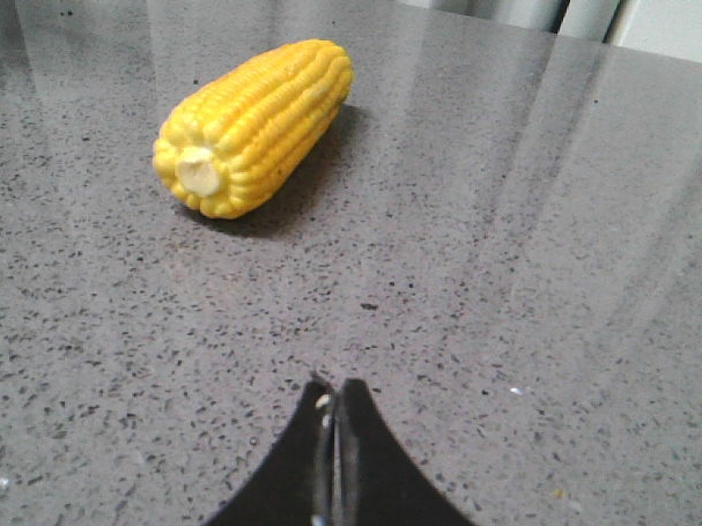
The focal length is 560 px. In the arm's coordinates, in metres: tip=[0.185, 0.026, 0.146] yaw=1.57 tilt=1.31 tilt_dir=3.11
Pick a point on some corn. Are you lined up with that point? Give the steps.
Corn: pixel (233, 141)
Where the gripper would land, going straight down: (321, 520)
Error right in the picture ≈ -0.037 m
Error up in the picture ≈ 0.116 m
Picture right, in the arm's axes = (cos(yaw), sin(yaw)) = (cos(1.57), sin(1.57)) = (0.001, 1.000)
Picture up, in the arm's axes = (-sin(yaw), cos(yaw)) = (-1.000, 0.001)
Move = error right × picture right + error up × picture up = -0.037 × (0.001, 1.000) + 0.116 × (-1.000, 0.001) = (-0.116, -0.037) m
Target = tip + move = (0.185, 0.026) + (-0.116, -0.037) = (0.069, -0.011) m
Distance to move = √((-0.116)² + (-0.037)²) = 0.122 m
Lined up (within 0.02 m)? 0.122 ≥ 0.02, so no
